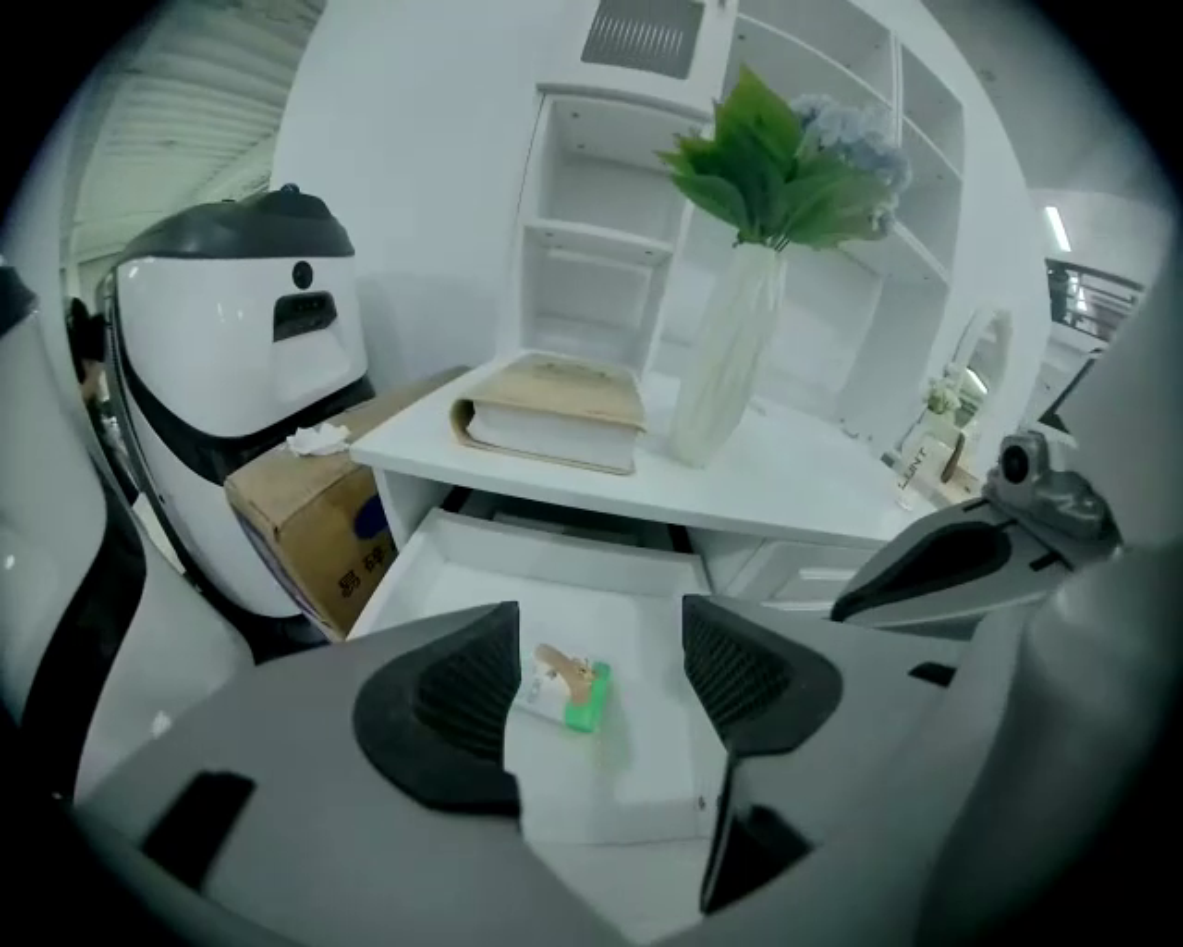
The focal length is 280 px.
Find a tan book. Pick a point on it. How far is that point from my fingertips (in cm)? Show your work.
Where the fingertips would meet: at (612, 598), depth ~ 11.0 cm
Tan book: at (557, 409), depth ~ 21.3 cm
Ahead = object depth - fingertip depth = 21.3 - 11.0 = 10.3 cm
Right of the fingertips ~ -3.6 cm
Down from the fingertips ~ -10.1 cm
Distance = sqrt(ahead**2 + right**2 + down**2) = sqrt(10.3**2 + (-3.6)**2 + (-10.1)**2) = 14.9 cm
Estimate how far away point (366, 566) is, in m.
0.339
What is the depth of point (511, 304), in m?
0.459
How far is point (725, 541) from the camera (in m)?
0.311
